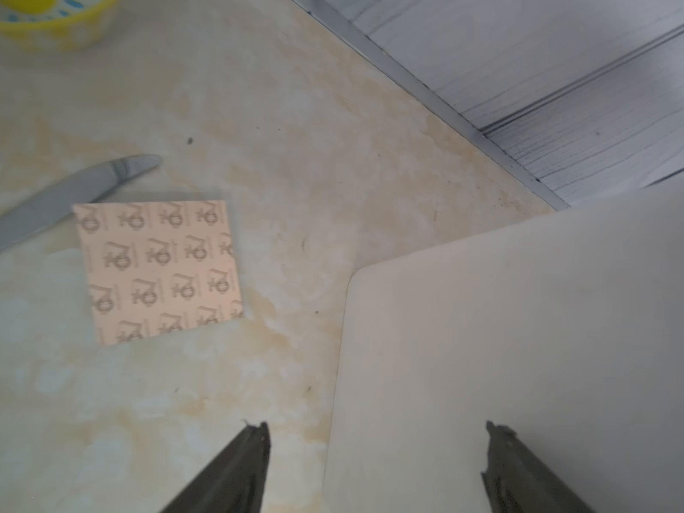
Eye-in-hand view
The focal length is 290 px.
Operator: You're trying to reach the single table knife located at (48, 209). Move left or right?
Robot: left
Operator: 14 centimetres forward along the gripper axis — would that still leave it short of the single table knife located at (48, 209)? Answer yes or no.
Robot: no
